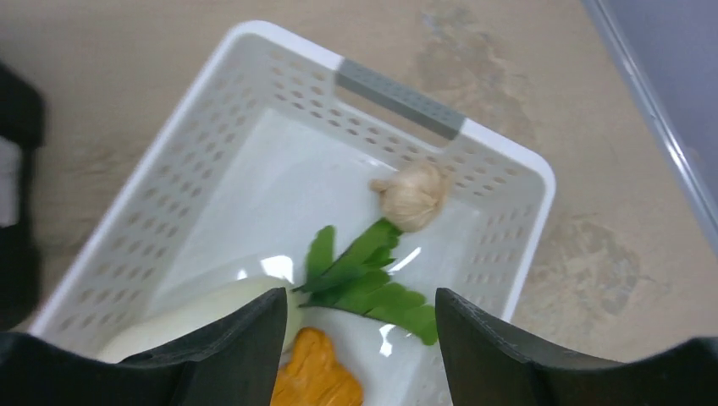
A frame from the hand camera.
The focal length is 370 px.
Question: Can you tell how far the surface at (202,274) is from the camera? No need to be exact.
Answer: 26 cm

Question: Of the surface at (145,222) and the surface at (224,200), which sits deeper in the scene?
Answer: The surface at (224,200)

Question: which of the surface at (154,337) and the surface at (459,70) does the camera see from farther away
Answer: The surface at (459,70)

